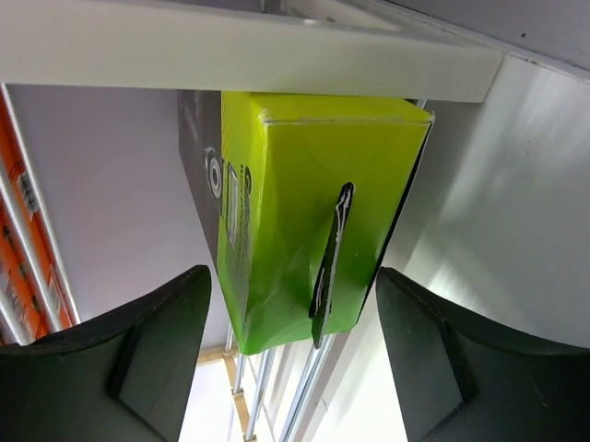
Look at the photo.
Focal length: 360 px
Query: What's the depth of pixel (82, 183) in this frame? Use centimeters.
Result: Maybe 28.9 centimetres.
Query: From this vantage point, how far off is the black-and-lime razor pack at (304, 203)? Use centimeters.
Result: The black-and-lime razor pack at (304, 203) sits about 11.0 centimetres away.
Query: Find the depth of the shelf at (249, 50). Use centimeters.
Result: The depth is 9.2 centimetres.
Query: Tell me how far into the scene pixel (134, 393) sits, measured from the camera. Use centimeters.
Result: That's 8.1 centimetres.
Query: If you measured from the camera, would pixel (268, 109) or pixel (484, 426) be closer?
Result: Pixel (484, 426), I think.
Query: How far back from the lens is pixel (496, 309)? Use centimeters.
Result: The camera is 12.8 centimetres from pixel (496, 309).
